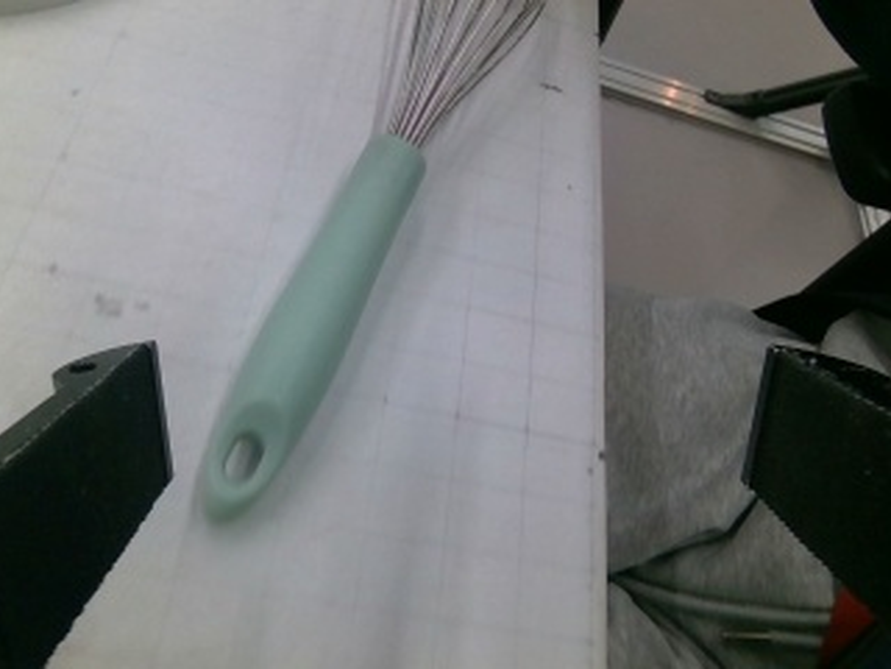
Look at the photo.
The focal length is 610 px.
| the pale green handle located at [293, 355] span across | 2.4 cm |
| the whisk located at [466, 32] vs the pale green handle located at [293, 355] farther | the whisk |
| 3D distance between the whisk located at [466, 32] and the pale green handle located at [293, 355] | 17.9 cm |
